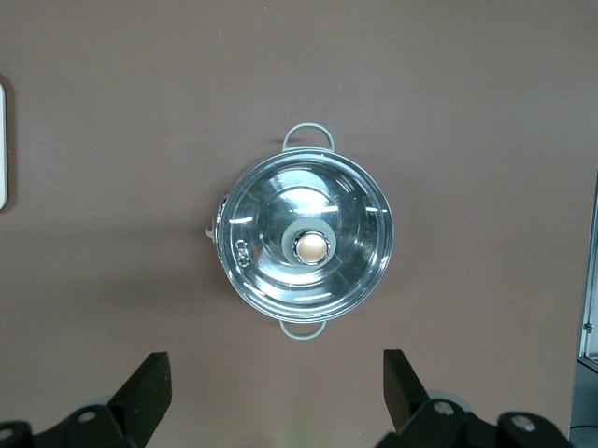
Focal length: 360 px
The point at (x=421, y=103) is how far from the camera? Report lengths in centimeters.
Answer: 60.6 cm, roughly.
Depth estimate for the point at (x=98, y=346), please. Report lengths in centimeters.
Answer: Approximately 62.0 cm.
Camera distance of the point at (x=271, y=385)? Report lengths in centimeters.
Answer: I'd estimate 65.6 cm.
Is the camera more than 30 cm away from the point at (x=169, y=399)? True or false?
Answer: False.
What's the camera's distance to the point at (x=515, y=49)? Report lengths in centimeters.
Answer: The depth is 60.6 cm.
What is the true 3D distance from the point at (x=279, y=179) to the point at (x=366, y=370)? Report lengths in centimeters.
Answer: approx 38.7 cm
